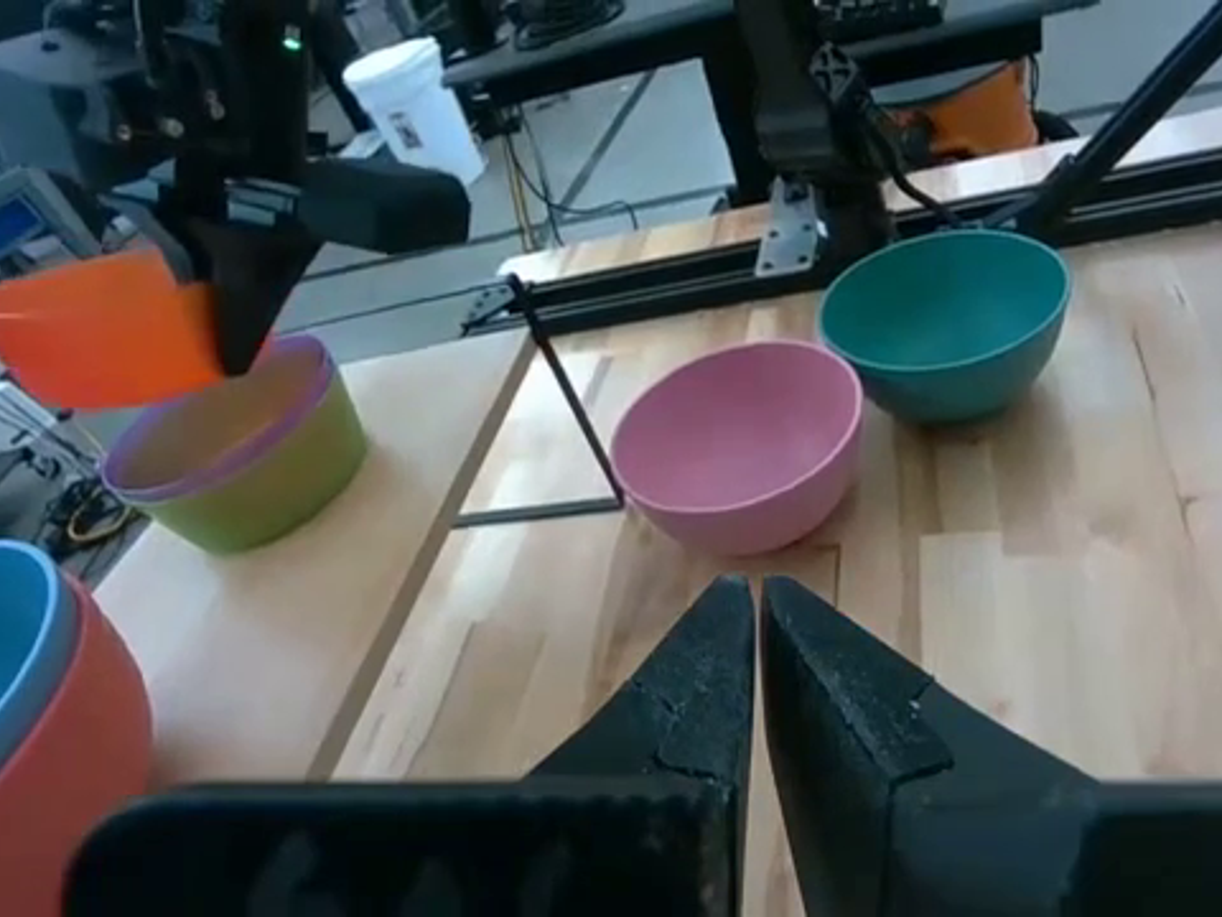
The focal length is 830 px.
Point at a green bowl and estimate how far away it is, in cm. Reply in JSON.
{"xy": [940, 314], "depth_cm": 56.7}
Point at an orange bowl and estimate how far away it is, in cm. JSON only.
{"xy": [98, 329], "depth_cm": 30.7}
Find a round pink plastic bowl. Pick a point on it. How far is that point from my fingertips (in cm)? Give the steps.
Where the fingertips would meet: pixel (756, 611), depth ≈ 11.0 cm
Round pink plastic bowl: pixel (737, 434), depth ≈ 53.6 cm
Forward = object depth − fingertip depth = 53.6 − 11.0 = 42.6 cm
Right of the fingertips ≈ 2.7 cm
Down from the fingertips ≈ -4.0 cm
Straight-line distance = √(forward² + right² + down²) = √(42.6² + 2.7² + (-4.0)²) = 42.9 cm
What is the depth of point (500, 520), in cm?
59.6
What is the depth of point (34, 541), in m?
2.594
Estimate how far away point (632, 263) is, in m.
0.792
